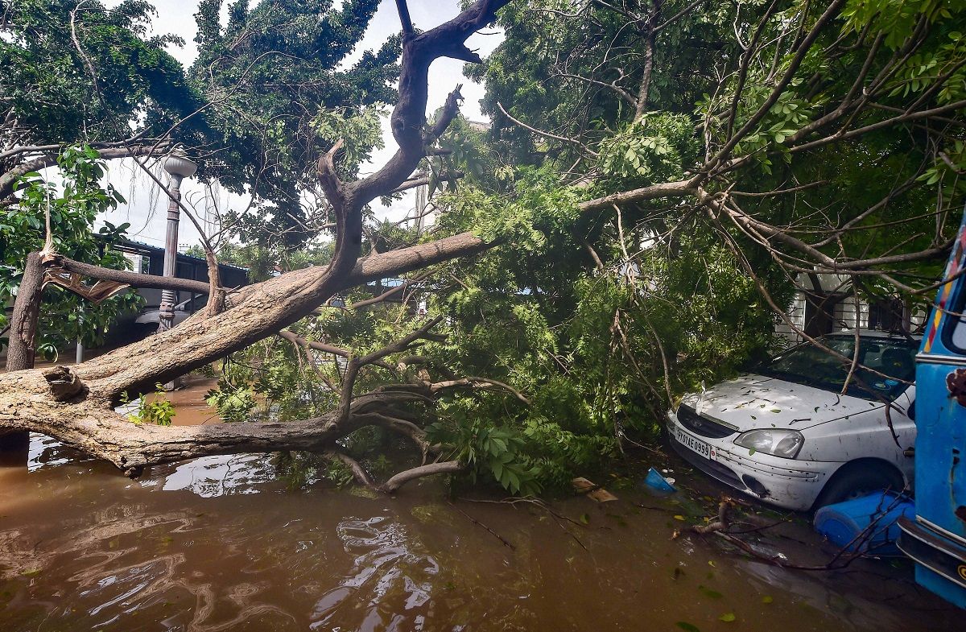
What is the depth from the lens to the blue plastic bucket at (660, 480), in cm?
433.6
